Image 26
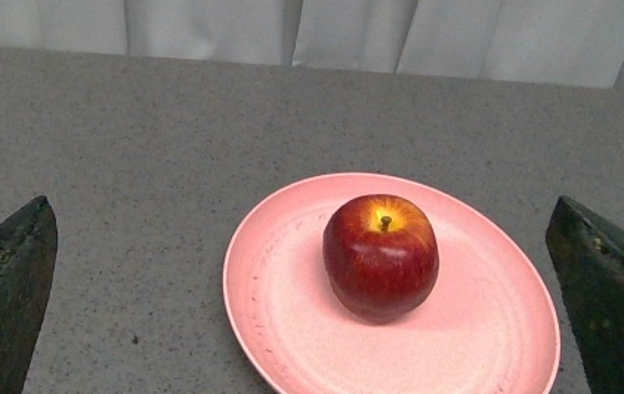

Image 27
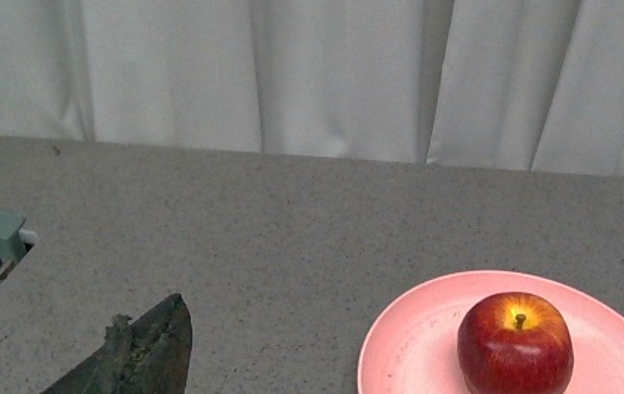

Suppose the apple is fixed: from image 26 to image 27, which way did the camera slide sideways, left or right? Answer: left
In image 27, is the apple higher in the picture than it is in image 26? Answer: no
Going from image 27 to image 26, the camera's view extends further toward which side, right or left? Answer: right
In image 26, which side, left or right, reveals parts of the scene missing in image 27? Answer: right
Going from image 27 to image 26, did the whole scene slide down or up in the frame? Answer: up
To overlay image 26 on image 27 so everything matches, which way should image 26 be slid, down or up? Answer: down
